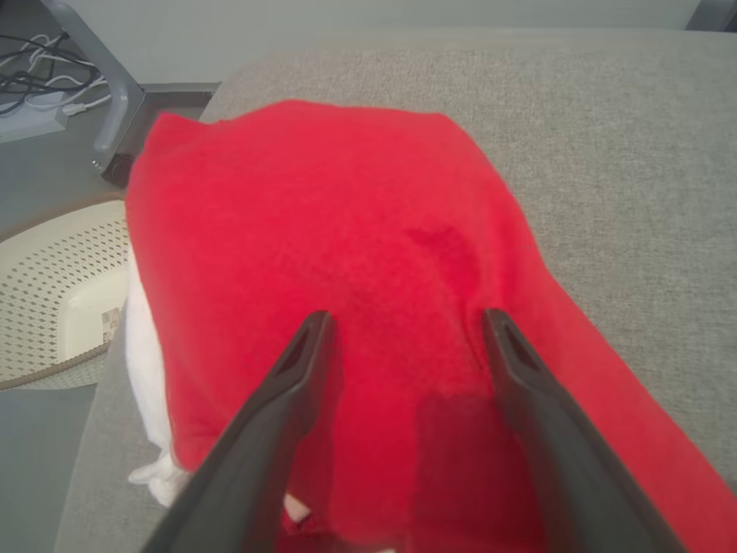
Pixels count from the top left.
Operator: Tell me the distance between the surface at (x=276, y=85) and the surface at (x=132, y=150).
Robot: About 0.612 metres
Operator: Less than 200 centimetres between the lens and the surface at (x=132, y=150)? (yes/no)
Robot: Yes
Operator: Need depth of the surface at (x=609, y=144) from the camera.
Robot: About 0.200 metres
